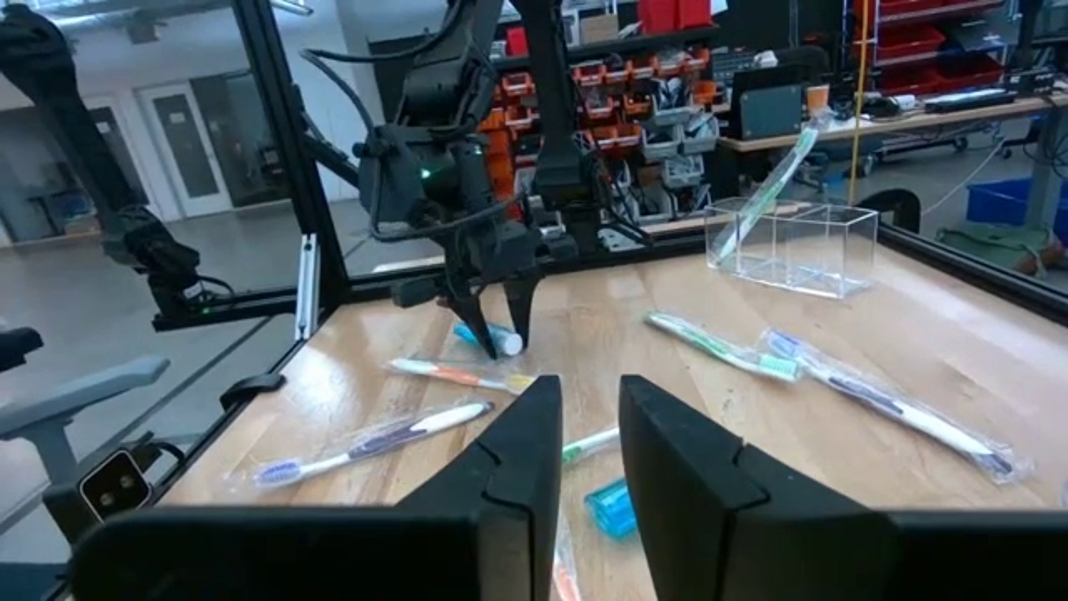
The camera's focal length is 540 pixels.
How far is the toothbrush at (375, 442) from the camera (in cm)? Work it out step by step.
True span ≈ 18.5 cm
Endpoints: (255, 483), (493, 404)
Apparent span = √((493 − 255)² + (483 − 404)²) = 251 px
Distance = focal length × true span ÷ apparent span = 540 × 18.5 ÷ 251 = 39.8 cm
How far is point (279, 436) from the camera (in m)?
0.456
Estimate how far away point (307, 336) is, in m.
0.664
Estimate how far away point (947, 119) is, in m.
2.055
